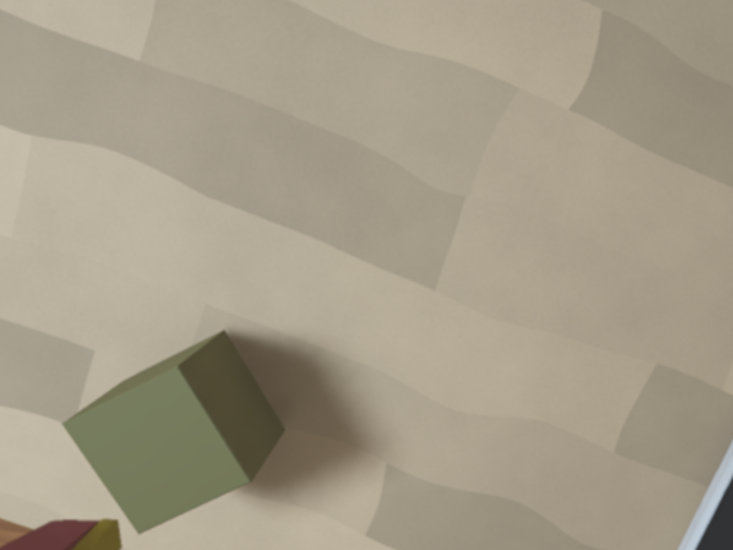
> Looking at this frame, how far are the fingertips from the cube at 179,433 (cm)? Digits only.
12.7
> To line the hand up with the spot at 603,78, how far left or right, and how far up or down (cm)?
3.5 to the right, 6.7 up
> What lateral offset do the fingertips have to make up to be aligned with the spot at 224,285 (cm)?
7.8 to the left
